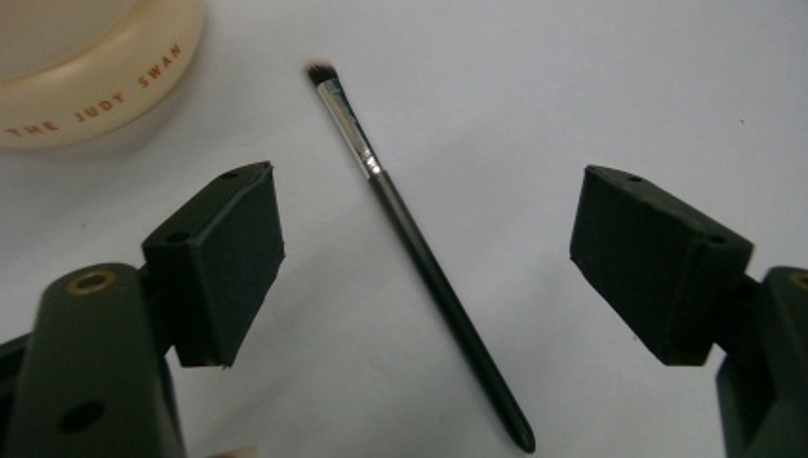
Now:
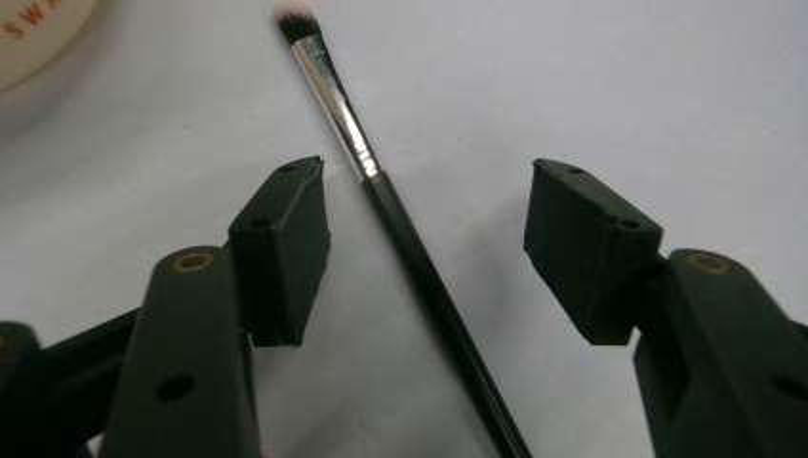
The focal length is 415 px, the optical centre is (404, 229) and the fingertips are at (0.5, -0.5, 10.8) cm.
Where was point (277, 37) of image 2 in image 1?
[307, 81]
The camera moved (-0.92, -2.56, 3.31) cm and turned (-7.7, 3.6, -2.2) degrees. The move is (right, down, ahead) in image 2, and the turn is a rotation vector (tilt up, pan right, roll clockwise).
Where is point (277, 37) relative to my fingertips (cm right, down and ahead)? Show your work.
Same point in image 1: (307, 81)
Lens distortion: small
Without the rotation = (307, 81) rotated by (7.7, -3.6, 2.2) degrees = (279, 7)
Disparity in y = 7 - 37 = -30 px
Pixels from centre = 7 - 229 = -222 px
Depth = (focal length * move down - pixels from centre * move ahead) / disparity = (415 * (-2.56) - (-222) * 3.31) / (-30) = (-1062.4 - (-734.82)) / (-30) = -327.58 / (-30) = 10.9 cm
Right of the camera = (x - centre x) * depth / focal length = (277 - 404) * 10.9 / 415 = -3.3 cm
Down from the camera = (y - centre y) * depth / focal length = (37 - 229) * 10.9 / 415 = -5.0 cm
Offset = (right, down, depth) - fingertips = (-3.3, -5.0, 10.9) - (0.5, -0.5, 10.8) = (-3.8, -4.5, 0.1) cm
Between the fingers? no
